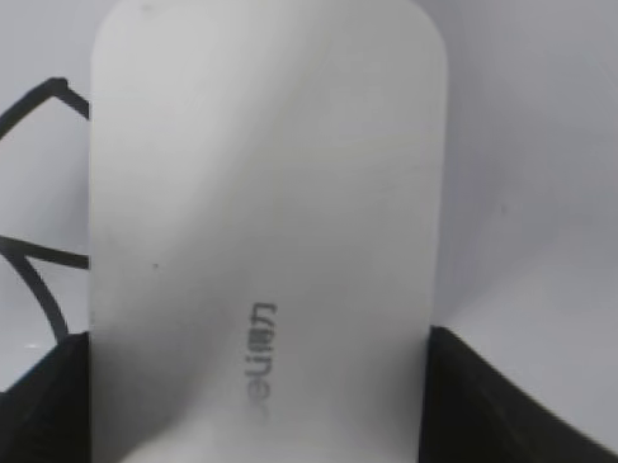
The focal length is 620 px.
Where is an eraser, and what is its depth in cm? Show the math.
Location: (265, 250)
Opposite edges: (89, 271), (434, 275)
Span in the image = √((434 - 89)² + (275 - 271)²) = 345 px
Physical span ≈ 6.0 cm
Depth = focal length · physical span / span in the image = 620 · 6.0 / 345 = 10.8 cm
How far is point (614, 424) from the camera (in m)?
0.16
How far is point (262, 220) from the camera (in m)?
0.11
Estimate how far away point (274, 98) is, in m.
0.10
